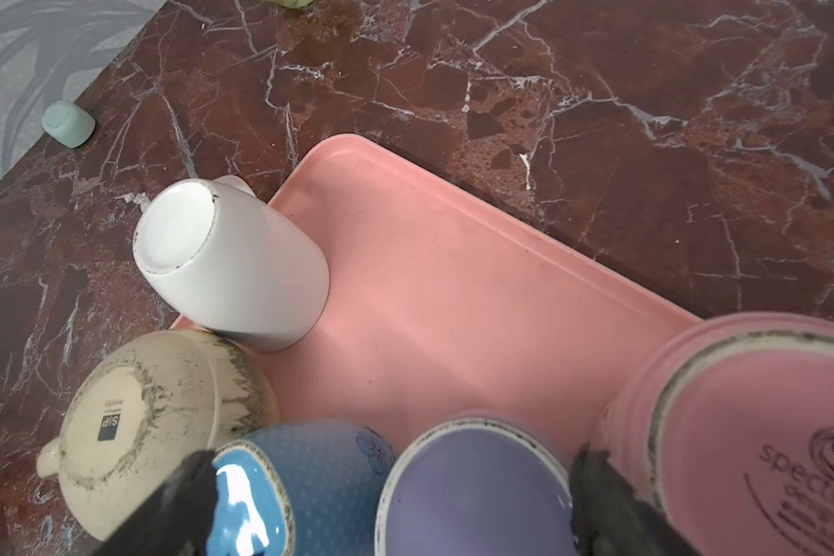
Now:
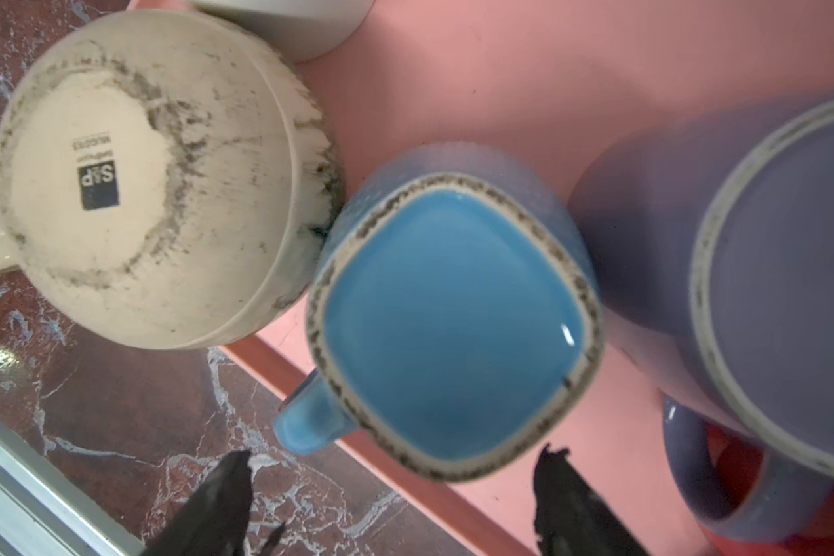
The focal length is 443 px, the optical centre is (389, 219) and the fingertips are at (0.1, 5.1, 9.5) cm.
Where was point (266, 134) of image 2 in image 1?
[201, 406]
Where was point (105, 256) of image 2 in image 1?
[97, 469]
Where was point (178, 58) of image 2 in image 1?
[167, 362]
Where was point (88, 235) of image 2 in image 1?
[94, 455]
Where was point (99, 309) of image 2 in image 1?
[83, 503]
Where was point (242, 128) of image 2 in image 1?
[187, 402]
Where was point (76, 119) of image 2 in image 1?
[111, 389]
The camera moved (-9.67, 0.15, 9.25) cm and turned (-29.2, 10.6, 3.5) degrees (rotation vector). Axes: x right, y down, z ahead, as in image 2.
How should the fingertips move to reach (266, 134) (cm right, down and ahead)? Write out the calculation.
Match in image 1: (201, 406)
Lens distortion: small
Corrected for the turn = (201, 406) rotated by (29.2, -10.6, -3.5) degrees = (121, 189)
Shift in x = 121 - 266 = -145 px
Pixels from centre = 121 - 389 = -268 px
Depth = (focal length · move right - pixels from centre · move ahead) / shift = (443 · (-9.67) - (-268) · 9.25) / (-145) = (-4283.81 - (-2479)) / (-145) = -1804.81 / (-145) = 12.4 cm
Right of the camera ≈ -3.4 cm
Down from the camera ≈ -2.2 cm
Offset = (right, down, depth) - fingertips = (-3.4, -2.2, 12.4) - (0.1, 5.1, 9.5) = (-3.5, -7.3, 2.9) cm
Would the fingertips close on that exact spot? no
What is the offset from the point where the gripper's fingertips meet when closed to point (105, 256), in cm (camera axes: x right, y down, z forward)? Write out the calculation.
Match in image 1: (97, 469)
Lens distortion: small, but non-square pixels can throw off triangulation
Depth by eye ≈ 11.0 cm
Right of the camera = (x - centre x) · depth / focal length = (105 - 389) · 11.0 / 443 = -7.1 cm
Down from the camera = (y - centre y) · depth / focal length = (256 - 219) · 11.0 / 443 = 0.9 cm
Offset = (right, down, depth) - fingertips = (-7.1, 0.9, 11.0) - (0.1, 5.1, 9.5) = (-7.2, -4.2, 1.5) cm
Would the fingertips close on that exact spot? no
